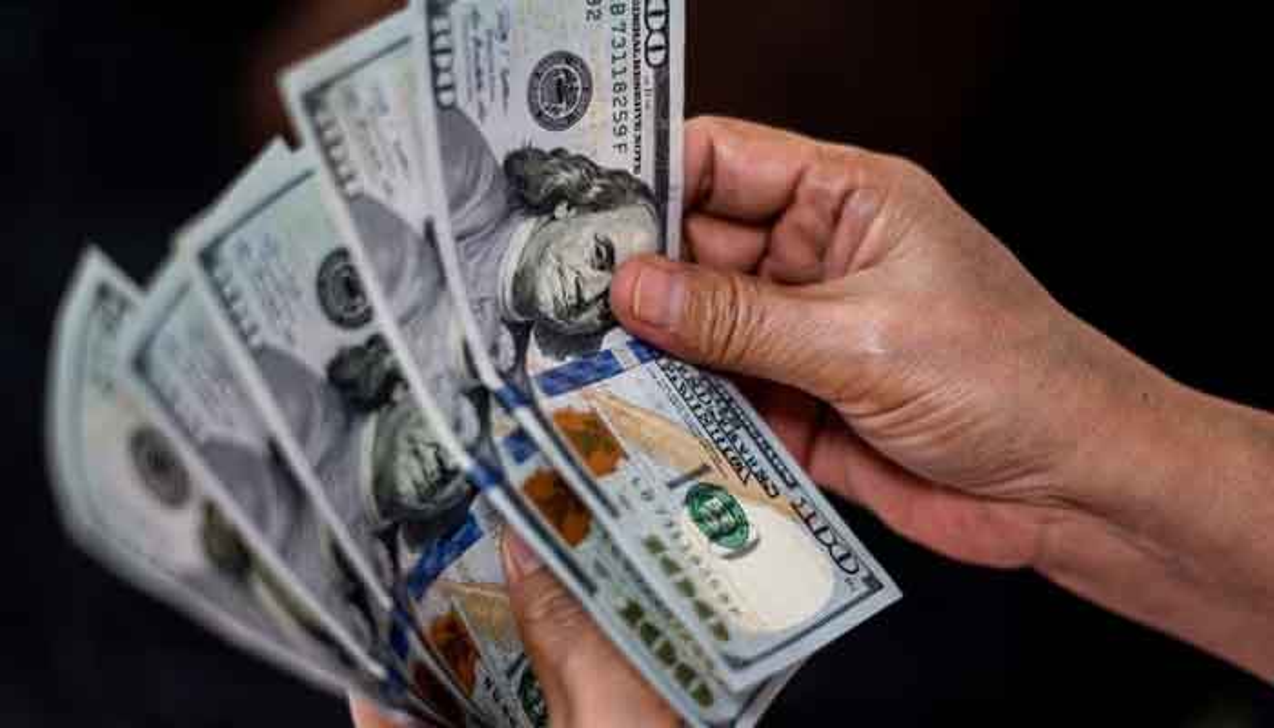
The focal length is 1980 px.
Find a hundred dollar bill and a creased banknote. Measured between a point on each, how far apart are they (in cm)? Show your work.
Hundred dollar bill: pixel (250, 475), depth ≈ 39.2 cm
Creased banknote: pixel (321, 375), depth ≈ 41.7 cm
Difference in the image plane ≈ 2.2 cm
Depth difference = 41.7 - 39.2 = 2.5 cm
Straight-line distance = sqrt(difference in the image plane^2 + depth difference^2) = sqrt(2.2^2 + 2.5^2) = 3.3 cm
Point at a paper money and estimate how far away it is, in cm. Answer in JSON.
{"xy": [426, 286], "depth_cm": 44.1}
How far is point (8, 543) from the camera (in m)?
0.386
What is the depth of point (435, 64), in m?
0.435
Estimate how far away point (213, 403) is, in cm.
38.4
